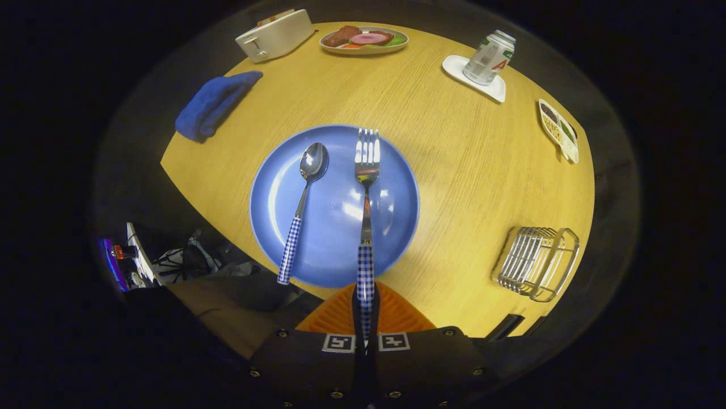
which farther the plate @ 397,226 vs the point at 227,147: The point at 227,147.
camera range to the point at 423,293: 222 millimeters.
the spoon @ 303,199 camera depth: 213 millimeters.
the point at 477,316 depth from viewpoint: 218 millimeters.
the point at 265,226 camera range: 211 millimeters.
